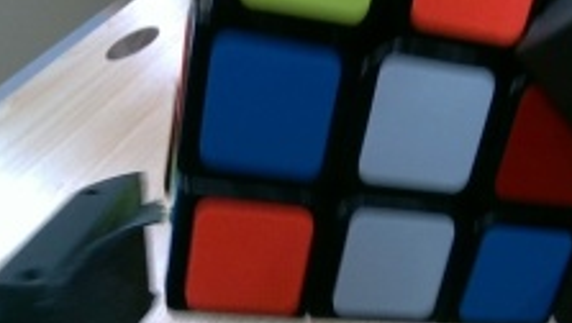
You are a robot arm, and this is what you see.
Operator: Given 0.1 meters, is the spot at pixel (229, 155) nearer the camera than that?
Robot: Yes
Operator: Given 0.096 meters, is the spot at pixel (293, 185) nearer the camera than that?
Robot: Yes
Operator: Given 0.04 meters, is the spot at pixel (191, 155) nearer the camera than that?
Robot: No
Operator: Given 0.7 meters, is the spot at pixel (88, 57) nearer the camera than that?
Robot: Yes
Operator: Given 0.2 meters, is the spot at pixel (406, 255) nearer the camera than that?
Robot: Yes
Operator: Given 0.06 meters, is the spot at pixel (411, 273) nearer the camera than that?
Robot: No
